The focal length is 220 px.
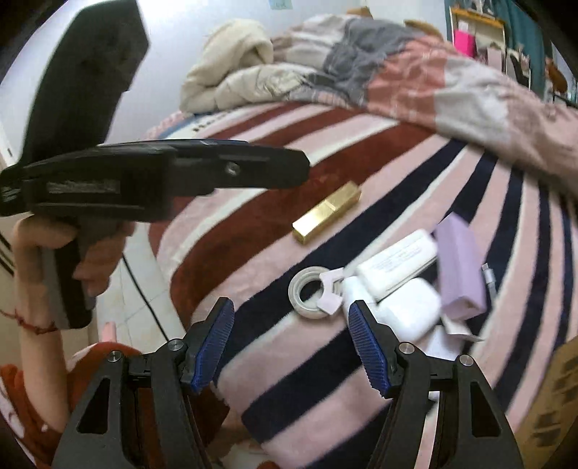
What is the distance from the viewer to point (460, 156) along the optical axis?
10.45 inches

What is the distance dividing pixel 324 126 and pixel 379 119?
120 mm

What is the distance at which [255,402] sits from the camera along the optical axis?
0.431 ft

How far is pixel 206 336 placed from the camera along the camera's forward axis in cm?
8.3

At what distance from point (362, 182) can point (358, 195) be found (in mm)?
35

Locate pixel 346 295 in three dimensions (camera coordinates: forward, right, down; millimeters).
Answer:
(158, 43, 36)

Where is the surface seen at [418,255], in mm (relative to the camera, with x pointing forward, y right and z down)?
(165, 110, 8)

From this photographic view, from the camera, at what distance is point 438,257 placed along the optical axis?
160mm

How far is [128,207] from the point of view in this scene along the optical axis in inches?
2.59

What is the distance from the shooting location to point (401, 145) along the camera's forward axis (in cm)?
29.7

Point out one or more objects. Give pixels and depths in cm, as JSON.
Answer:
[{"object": "gold box", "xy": [327, 213], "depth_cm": 20.9}]

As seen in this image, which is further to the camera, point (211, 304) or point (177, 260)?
point (177, 260)

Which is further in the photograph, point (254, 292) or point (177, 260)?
point (177, 260)

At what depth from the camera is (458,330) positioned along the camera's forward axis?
114mm

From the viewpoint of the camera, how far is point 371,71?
358mm

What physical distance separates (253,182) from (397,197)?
19.4cm

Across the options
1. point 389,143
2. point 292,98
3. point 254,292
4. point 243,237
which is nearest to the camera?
point 254,292

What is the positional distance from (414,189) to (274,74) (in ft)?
1.61
